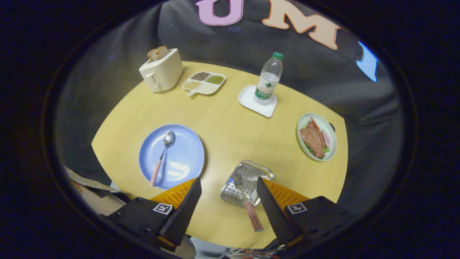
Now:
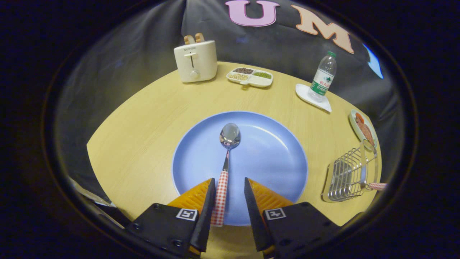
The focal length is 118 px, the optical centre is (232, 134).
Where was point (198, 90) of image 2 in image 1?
[160, 100]
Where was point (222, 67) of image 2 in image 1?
[187, 71]
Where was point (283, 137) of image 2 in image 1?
[197, 143]
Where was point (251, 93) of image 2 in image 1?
[197, 101]
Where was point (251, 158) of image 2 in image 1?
[176, 154]
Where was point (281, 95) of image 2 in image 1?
[223, 101]
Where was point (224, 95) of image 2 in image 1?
[175, 105]
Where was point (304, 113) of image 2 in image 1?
[234, 119]
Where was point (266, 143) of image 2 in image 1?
[187, 146]
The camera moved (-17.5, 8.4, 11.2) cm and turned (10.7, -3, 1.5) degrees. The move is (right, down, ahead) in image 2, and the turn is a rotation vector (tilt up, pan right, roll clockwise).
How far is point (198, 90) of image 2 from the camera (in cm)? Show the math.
Same point in image 1: (160, 100)
Lens distortion: too large to triangulate
Depth ~ 33.7 cm
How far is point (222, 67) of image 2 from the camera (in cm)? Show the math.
Same point in image 1: (187, 71)
Lens distortion: too large to triangulate
Depth ~ 47.9 cm
